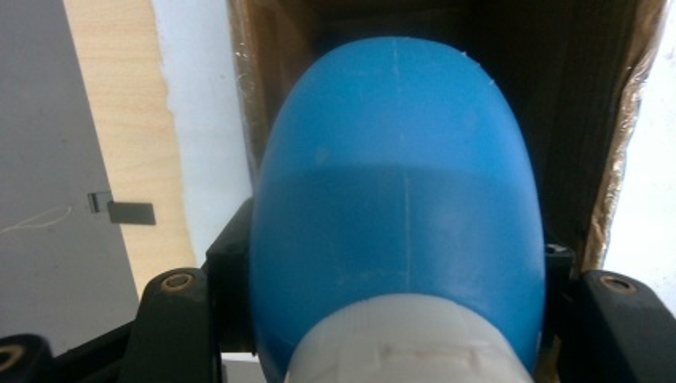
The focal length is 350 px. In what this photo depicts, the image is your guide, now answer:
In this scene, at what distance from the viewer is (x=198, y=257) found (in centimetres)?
30.4

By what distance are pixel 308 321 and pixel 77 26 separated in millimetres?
324

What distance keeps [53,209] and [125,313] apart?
40.9cm

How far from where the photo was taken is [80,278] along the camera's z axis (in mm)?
1143

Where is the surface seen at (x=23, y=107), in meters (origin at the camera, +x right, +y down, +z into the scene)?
(-0.894, -0.239, 0.974)

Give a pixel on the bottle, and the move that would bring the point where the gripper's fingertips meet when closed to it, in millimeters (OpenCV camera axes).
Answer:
(399, 198), offset (2, -6, -50)

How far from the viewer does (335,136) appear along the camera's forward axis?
6.8 centimetres

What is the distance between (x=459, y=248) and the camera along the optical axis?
62mm

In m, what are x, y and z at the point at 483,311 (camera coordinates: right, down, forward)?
(0.026, 0.021, 0.061)

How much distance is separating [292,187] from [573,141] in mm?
88

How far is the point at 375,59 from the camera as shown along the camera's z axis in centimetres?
7.4

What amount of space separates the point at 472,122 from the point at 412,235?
2.7cm

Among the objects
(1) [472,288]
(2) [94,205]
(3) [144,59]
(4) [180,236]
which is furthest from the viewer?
(2) [94,205]

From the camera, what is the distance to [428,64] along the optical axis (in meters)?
0.073

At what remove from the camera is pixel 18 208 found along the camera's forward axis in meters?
1.080

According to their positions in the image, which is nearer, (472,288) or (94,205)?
(472,288)

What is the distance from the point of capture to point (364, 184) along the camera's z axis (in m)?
0.065

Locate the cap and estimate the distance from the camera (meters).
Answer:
(402,342), 0.051 meters

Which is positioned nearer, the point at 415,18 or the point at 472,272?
the point at 472,272
